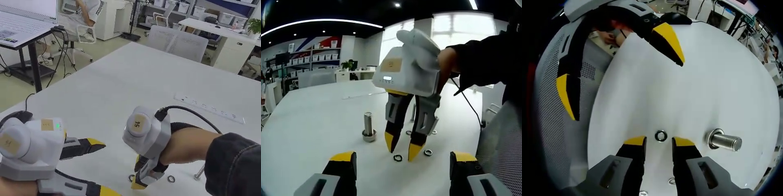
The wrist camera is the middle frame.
Input: Measure the straight-line distance from the washer @ column 397, row 157 to the large upright bolt @ column 368, row 126. Measure in inches. Leave out the unit.
Output: 3.7
Input: Measure the straight-line distance from the surface at column 455, row 138 to the surface at column 374, row 165. Measure in inches. Leave out the unit.
Output: 9.2
Input: Measure the straight-line distance from the surface at column 472, row 31 to the surface at column 472, row 98. Measure in inches. Leave out the unit.
Output: 80.7
